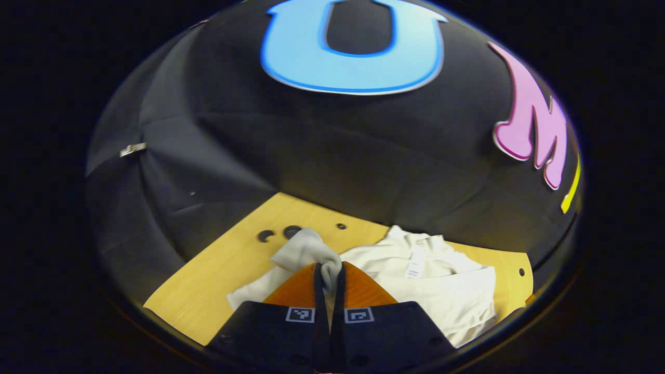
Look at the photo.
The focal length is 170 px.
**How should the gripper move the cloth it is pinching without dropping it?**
Keep the jaws closed firmly on the fabric and lift or drag it slowly.

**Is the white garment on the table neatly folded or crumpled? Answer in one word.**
Crumpled

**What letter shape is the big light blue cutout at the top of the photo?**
Like a letter U

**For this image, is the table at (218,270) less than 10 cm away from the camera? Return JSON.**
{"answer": false}

